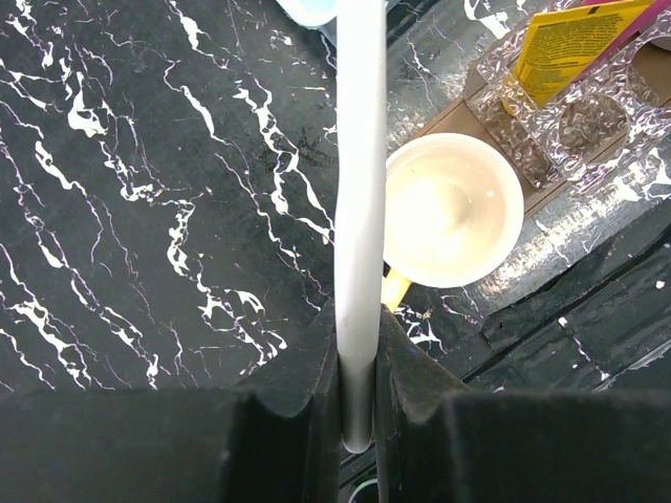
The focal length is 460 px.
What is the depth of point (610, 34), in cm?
19.3
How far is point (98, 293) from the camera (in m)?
0.412
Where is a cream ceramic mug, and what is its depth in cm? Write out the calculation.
Location: (455, 199)
Endpoints: (450, 287), (457, 133)
Apparent size = √((457 − 450)² + (287 − 133)²) = 154 px
Actual size ≈ 8.0 cm
Distance from the camera = focal length × actual size / apparent size = 460 × 8.0 / 154 = 23.9 cm
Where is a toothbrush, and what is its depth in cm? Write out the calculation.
Location: (352, 162)
Endpoints: (334, 226), (384, 227)
Apparent size = √((384 − 334)² + (227 − 226)²) = 50 px
Actual size ≈ 1.0 cm
Distance from the camera = focal length × actual size / apparent size = 460 × 1.0 / 50 = 9.2 cm
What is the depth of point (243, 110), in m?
0.377
